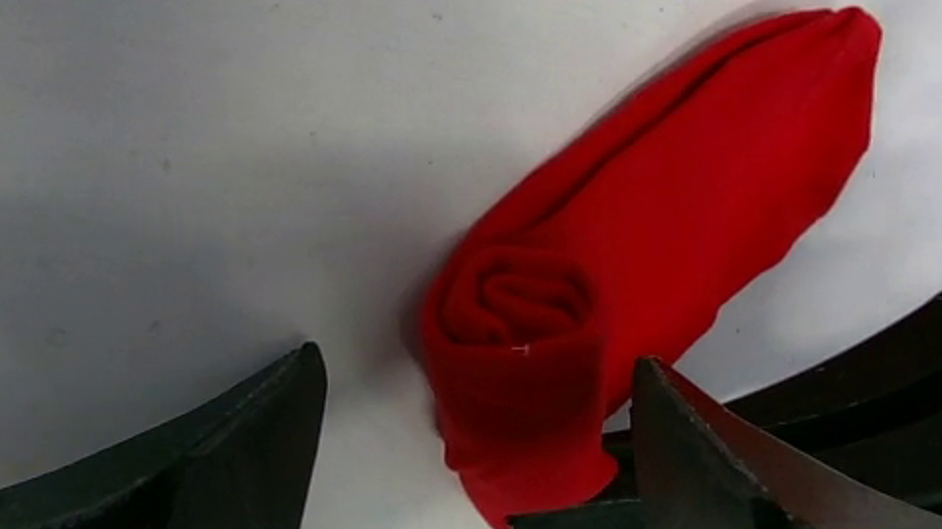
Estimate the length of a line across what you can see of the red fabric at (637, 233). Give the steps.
Real size ~ 14.5 cm
Opposite edges: (451, 465), (816, 12)
Apparent size = sqrt((816 - 451)**2 + (465 - 12)**2) = 582 px
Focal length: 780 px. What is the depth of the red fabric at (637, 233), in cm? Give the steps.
Distance = focal length * real size / apparent size = 780 * 14.5 / 582 = 19.4 cm
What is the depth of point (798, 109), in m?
0.212
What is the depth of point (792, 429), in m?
0.196
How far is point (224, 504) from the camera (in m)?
0.098
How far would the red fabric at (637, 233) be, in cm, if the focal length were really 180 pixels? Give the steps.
Distance = focal length * real size / apparent size = 180 * 14.5 / 582 = 4.5 cm
